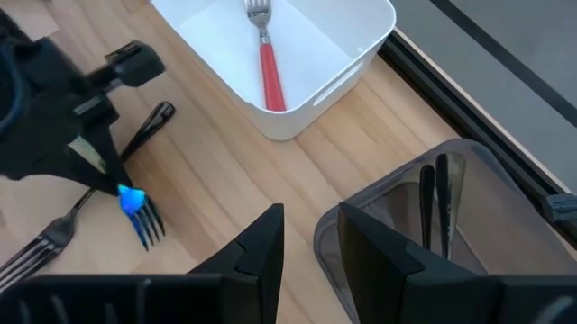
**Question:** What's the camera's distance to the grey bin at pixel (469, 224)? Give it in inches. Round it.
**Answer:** 10

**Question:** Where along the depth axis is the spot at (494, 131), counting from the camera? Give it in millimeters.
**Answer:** 269

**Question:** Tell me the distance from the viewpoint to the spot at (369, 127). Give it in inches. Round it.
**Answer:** 11

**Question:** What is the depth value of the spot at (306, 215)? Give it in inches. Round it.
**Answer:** 10

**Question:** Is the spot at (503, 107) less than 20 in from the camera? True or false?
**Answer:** False.

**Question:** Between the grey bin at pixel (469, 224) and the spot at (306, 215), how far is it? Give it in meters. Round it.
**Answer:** 0.15

